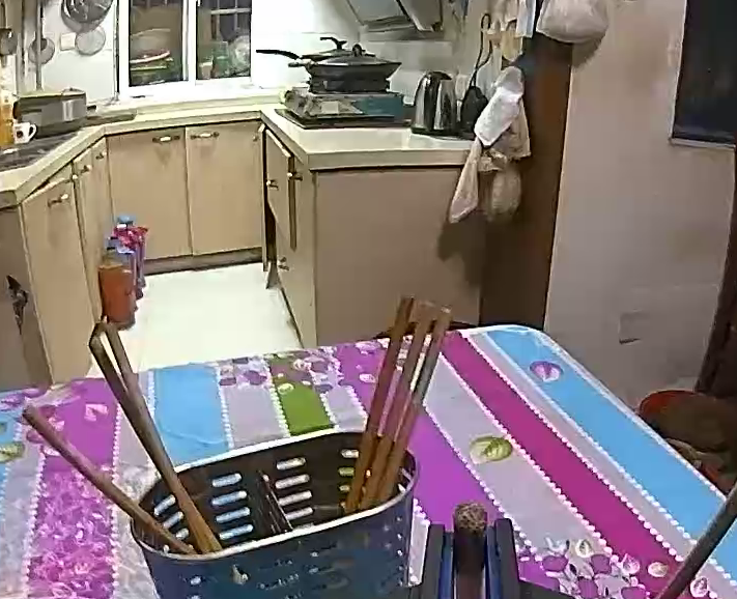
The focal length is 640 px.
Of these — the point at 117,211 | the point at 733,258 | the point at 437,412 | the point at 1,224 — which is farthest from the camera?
the point at 117,211

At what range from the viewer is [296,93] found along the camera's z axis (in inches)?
97.38

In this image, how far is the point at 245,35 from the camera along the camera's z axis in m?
3.395

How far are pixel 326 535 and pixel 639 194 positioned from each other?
1.600 meters

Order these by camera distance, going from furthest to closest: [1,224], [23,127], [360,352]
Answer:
[23,127] > [1,224] > [360,352]

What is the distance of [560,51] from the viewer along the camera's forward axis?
1.446 m

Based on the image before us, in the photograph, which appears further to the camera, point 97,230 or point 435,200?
point 97,230

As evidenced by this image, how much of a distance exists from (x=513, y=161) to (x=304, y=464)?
1386 mm

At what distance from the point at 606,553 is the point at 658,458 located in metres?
0.153

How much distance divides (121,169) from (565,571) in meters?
2.973

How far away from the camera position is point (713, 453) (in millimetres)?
1565

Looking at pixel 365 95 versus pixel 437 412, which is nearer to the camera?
pixel 437 412

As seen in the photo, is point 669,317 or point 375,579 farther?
point 669,317

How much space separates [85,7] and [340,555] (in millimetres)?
3468

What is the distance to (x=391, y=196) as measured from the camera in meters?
1.761

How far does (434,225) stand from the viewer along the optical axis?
6.020 feet

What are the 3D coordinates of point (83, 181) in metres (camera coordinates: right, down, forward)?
(-1.121, -0.476, 2.299)

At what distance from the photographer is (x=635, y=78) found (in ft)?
4.916

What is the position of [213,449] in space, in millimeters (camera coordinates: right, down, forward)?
(-148, 136, 575)

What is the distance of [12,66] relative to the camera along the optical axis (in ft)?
8.933

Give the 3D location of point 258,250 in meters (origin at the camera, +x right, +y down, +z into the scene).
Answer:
(-0.571, -0.259, 3.278)

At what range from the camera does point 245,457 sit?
0.345 meters

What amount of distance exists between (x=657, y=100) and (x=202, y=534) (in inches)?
64.67
